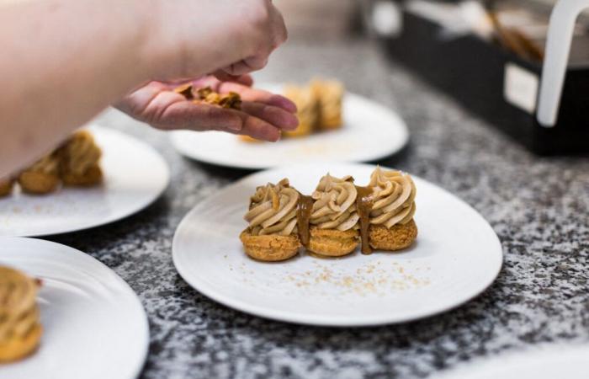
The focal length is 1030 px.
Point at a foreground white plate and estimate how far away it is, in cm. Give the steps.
Pixel: (349, 278)
Edges: (172, 255), (501, 265)
Apparent span = √((501 - 172)² + (265 - 255)²) = 329 px
Actual span ≈ 26.5 cm
Distance = focal length × actual span / apparent span = 1030 × 26.5 / 329 = 83.0 cm
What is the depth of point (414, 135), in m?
1.23
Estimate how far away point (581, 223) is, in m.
0.95
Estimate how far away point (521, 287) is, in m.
0.83
